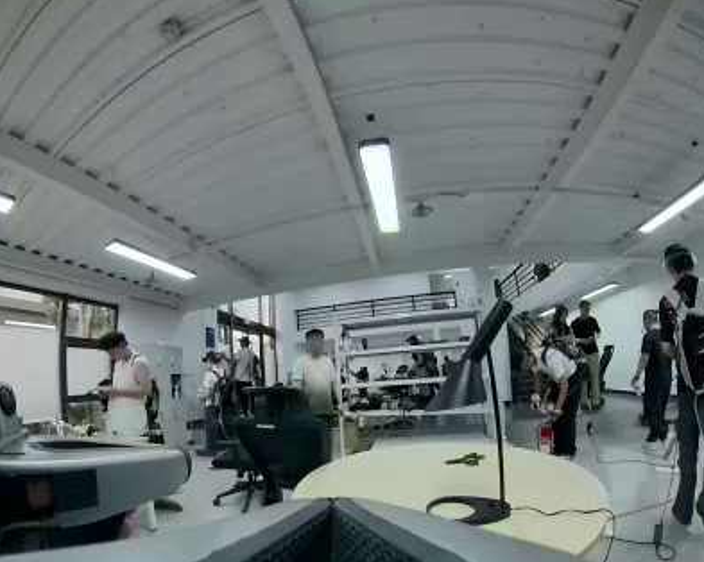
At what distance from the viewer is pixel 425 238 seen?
3.97 m

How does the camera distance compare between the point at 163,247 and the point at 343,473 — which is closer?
the point at 343,473

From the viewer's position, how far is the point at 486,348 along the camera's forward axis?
2.017ft

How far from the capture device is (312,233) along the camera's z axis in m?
3.59

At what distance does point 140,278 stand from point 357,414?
4.10 meters

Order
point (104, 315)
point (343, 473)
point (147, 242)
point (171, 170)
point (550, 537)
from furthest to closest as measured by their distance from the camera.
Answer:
point (104, 315) → point (147, 242) → point (171, 170) → point (343, 473) → point (550, 537)

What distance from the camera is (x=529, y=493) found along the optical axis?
0.56m

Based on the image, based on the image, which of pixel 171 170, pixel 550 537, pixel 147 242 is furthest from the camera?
pixel 147 242

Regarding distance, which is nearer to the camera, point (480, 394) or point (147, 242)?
point (480, 394)

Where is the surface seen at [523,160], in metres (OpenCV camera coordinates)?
(1.607, -1.221, 2.438)

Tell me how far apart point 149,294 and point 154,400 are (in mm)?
3050

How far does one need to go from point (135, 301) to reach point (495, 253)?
19.953 feet

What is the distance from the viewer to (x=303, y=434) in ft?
3.27

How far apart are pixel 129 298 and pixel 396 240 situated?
14.987 ft

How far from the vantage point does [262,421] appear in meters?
1.02

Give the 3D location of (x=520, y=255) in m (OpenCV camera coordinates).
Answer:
(2.586, -0.510, 4.023)

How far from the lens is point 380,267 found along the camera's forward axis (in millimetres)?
4409

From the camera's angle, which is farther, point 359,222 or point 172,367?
point 172,367

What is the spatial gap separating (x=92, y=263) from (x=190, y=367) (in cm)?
287.5

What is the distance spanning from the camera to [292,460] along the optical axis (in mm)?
1046

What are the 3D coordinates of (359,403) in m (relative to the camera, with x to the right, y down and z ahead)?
(0.113, 1.635, 3.404)

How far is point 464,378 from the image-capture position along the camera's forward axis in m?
0.59

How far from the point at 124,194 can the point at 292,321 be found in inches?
187.02
